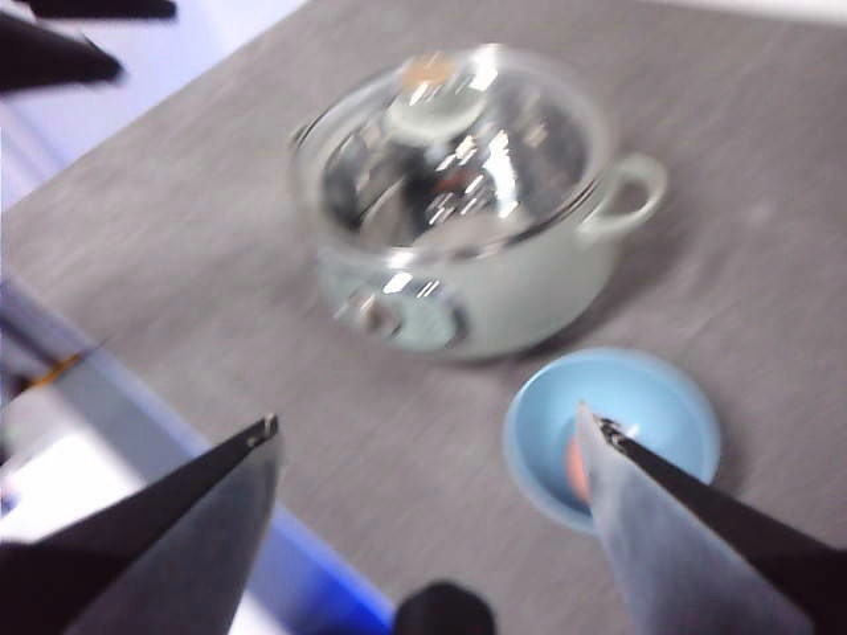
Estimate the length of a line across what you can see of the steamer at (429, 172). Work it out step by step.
True size ≈ 25.7 cm
Edge pixels: (349, 91), (575, 320)
Apparent size = √((575 - 349)² + (320 - 91)²) = 322 px
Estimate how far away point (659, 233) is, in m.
0.522
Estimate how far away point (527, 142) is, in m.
0.494
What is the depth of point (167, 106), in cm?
83.3
